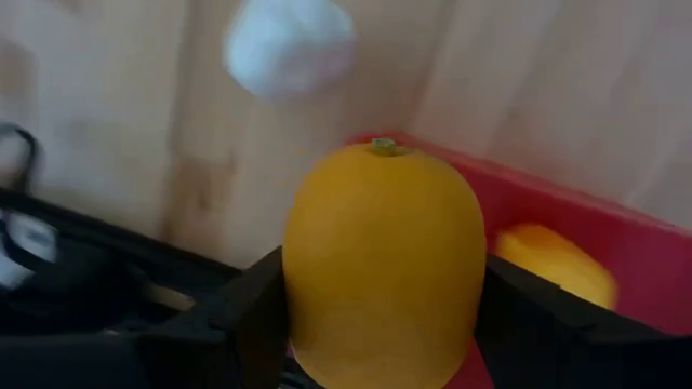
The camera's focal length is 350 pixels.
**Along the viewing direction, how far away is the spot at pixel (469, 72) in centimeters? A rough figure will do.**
19 centimetres.

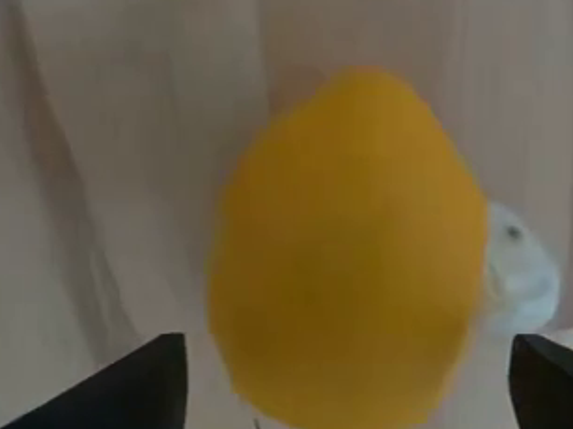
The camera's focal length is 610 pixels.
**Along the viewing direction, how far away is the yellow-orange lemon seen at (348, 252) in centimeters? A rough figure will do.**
11 centimetres.

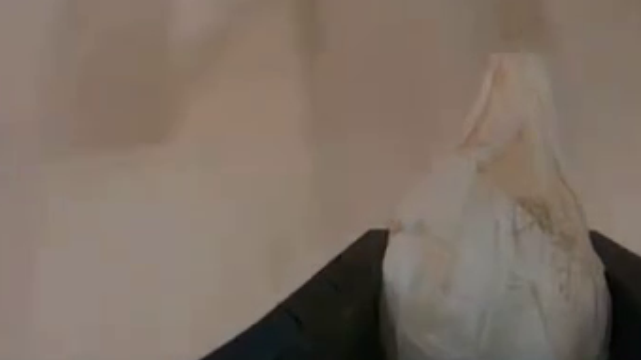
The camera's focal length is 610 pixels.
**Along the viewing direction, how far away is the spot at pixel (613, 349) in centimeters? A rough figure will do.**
8 centimetres.

